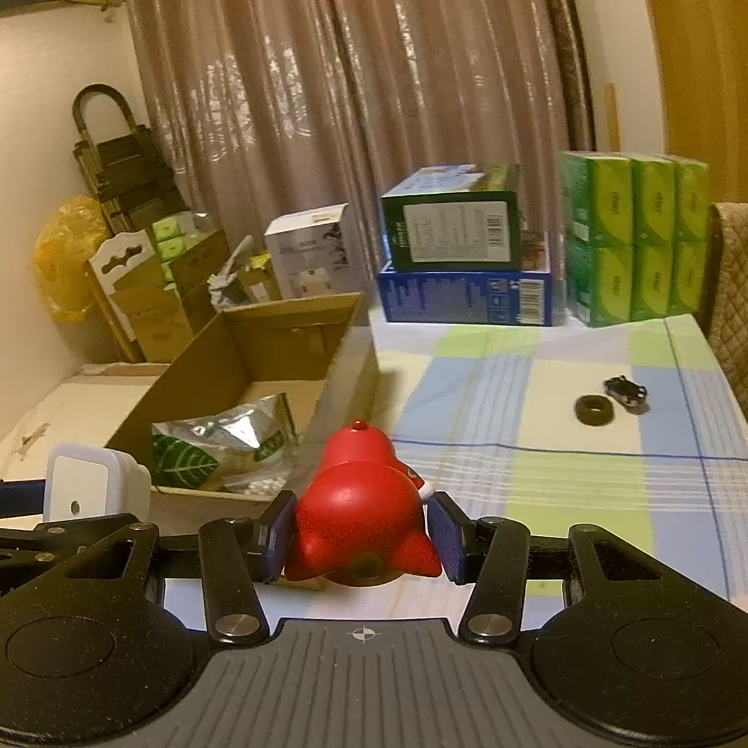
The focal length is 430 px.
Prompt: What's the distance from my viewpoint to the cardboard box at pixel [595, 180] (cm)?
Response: 47.3

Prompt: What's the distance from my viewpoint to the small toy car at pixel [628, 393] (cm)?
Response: 44.6

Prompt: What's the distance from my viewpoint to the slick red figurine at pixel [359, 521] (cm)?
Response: 11.7

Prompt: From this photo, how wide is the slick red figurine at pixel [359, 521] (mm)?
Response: 37

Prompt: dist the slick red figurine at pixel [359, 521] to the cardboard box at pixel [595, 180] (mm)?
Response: 583

